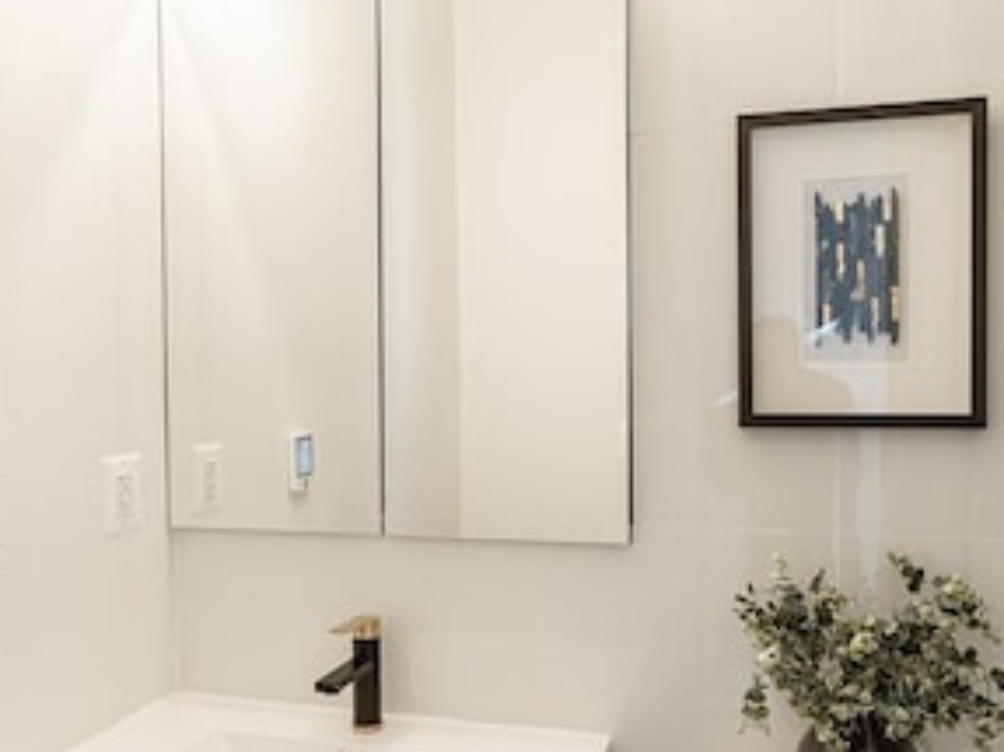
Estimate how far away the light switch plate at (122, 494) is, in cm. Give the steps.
Edges: (122, 453), (123, 535)
Real span ~ 12.9 cm
Span in the image = sqrt((123 - 122)**2 + (535 - 453)**2) = 82 px
Focal length ~ 940 px
Depth = focal length * real span / span in the image = 940 * 12.9 / 82 = 147.9 cm
